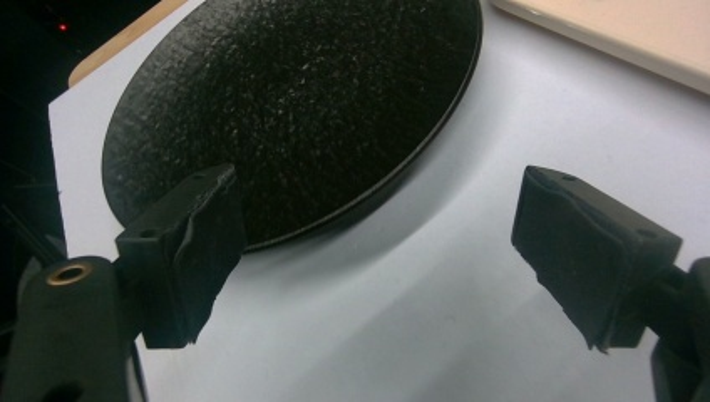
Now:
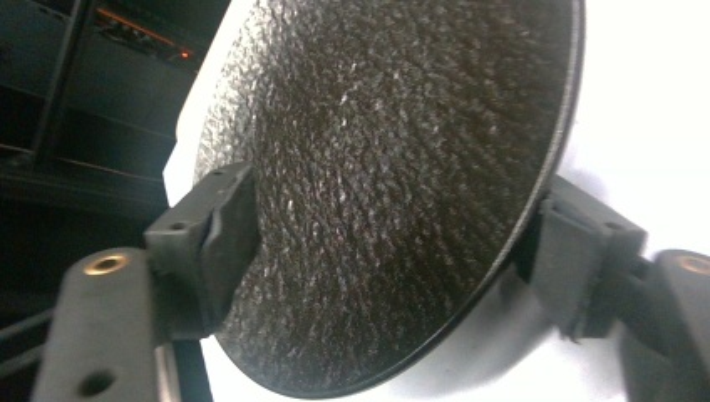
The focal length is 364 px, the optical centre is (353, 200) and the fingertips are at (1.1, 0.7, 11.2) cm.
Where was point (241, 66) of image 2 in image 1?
[206, 23]
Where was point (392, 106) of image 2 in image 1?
[347, 75]
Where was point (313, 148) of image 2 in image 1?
[269, 95]
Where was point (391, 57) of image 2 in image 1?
[351, 47]
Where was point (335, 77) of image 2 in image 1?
[300, 52]
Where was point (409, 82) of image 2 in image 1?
[363, 63]
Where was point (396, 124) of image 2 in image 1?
[348, 86]
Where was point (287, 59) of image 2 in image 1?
[255, 31]
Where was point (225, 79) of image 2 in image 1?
[184, 27]
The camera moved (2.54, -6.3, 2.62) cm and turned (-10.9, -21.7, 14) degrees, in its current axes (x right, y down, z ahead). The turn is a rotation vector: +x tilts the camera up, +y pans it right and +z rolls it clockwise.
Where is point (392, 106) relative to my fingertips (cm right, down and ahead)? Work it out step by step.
Same point in image 1: (347, 75)
Lens distortion: small
Without the rotation = (347, 75) rotated by (10.9, 21.7, -14) degrees = (451, -31)
Shift in y = -31 - 106 = -137 px
Pixels from centre = -31 - 200 = -231 px
Depth = (focal length * move down - pixels from centre * move ahead) / shift = (364 * (-6.3) - (-231) * 2.62) / (-137) = (-2293.2 - (-605.22)) / (-137) = -1687.98 / (-137) = 12.3 cm
Right of the camera = (x - centre x) * depth / focal length = (392 - 353) * 12.3 / 364 = 1.3 cm
Down from the camera = (y - centre y) * depth / focal length = (106 - 200) * 12.3 / 364 = -3.2 cm
Offset = (right, down, depth) - fingertips = (1.3, -3.2, 12.3) - (1.1, 0.7, 11.2) = (0.2, -3.9, 1.1) cm
Is that point where the fingertips would close? no
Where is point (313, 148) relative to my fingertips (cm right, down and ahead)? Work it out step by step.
Same point in image 1: (269, 95)
Lens distortion: small
Without the rotation = (269, 95) rotated by (10.9, 21.7, -14) degrees = (374, 27)
Shift in y = 27 - 148 = -121 px
Pixels from centre = 27 - 200 = -173 px
Depth = (focal length * move down - pixels from centre * move ahead) / shift = (364 * (-6.3) - (-173) * 2.62) / (-121) = (-2293.2 - (-453.26)) / (-121) = -1839.94 / (-121) = 15.2 cm
Right of the camera = (x - centre x) * depth / focal length = (313 - 353) * 15.2 / 364 = -1.7 cm
Down from the camera = (y - centre y) * depth / focal length = (148 - 200) * 15.2 / 364 = -2.2 cm
Offset = (right, down, depth) - fingertips = (-1.7, -2.2, 15.2) - (1.1, 0.7, 11.2) = (-2.8, -2.9, 4.0) cm
Is that point where the fingertips would close? no
